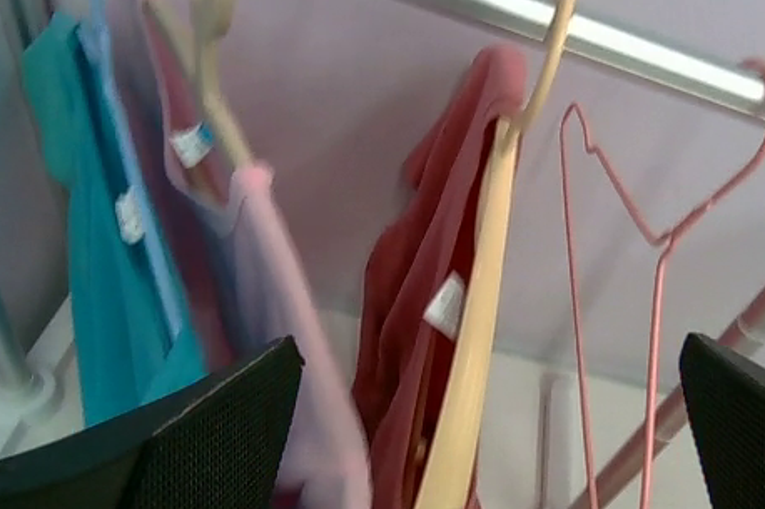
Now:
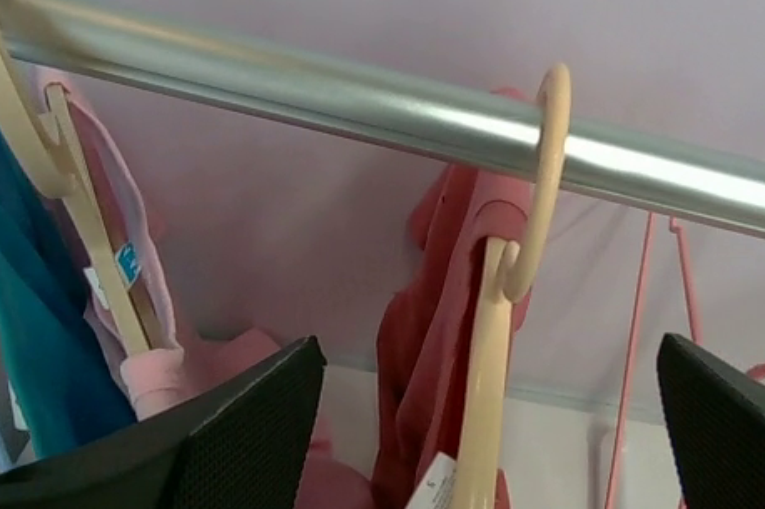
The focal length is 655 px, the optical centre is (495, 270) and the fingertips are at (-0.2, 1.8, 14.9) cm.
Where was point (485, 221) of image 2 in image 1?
[495, 108]
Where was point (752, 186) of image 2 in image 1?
[688, 61]
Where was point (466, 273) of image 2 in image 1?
[477, 150]
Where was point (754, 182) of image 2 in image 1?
[689, 58]
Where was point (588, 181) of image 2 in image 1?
[582, 50]
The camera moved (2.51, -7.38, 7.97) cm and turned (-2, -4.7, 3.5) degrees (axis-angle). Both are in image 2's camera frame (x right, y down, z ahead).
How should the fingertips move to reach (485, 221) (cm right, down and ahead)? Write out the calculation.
In image 1: (495, 108)
Lens distortion: small
Corrected for the turn = (495, 108) rotated by (2, 4.7, -3.5) degrees = (538, 82)
Disparity in y = 82 - 221 = -139 px
Pixels from centre = 82 - 270 = -188 px
Depth = (focal length * move down - pixels from centre * move ahead) / disparity = (655 * (-7.38) - (-188) * 7.97) / (-139) = (-4833.9 - (-1498.36)) / (-139) = -3335.54 / (-139) = 24.0 cm
Right of the camera = (x - centre x) * depth / focal length = (485 - 495) * 24.0 / 655 = -0.4 cm
Down from the camera = (y - centre y) * depth / focal length = (221 - 270) * 24.0 / 655 = -1.8 cm
Offset = (right, down, depth) - fingertips = (-0.4, -1.8, 24.0) - (-0.2, 1.8, 14.9) = (-0.2, -3.6, 9.1) cm
Is that point where the fingertips would close? no
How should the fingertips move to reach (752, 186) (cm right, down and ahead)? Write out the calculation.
In image 1: (688, 61)
Lens distortion: small
Corrected for the turn = (688, 61) rotated by (2, 4.7, -3.5) degrees = (736, 16)
Disparity in y = 16 - 186 = -170 px
Pixels from centre = 16 - 270 = -254 px
Depth = (focal length * move down - pixels from centre * move ahead) / disparity = (655 * (-7.38) - (-254) * 7.97) / (-170) = (-4833.9 - (-2024.38)) / (-170) = -2809.52 / (-170) = 16.5 cm
Right of the camera = (x - centre x) * depth / focal length = (752 - 495) * 16.5 / 655 = 6.5 cm
Down from the camera = (y - centre y) * depth / focal length = (186 - 270) * 16.5 / 655 = -2.1 cm
Offset = (right, down, depth) - fingertips = (6.5, -2.1, 16.5) - (-0.2, 1.8, 14.9) = (6.7, -3.9, 1.6) cm
Is that point where the fingertips would close? no
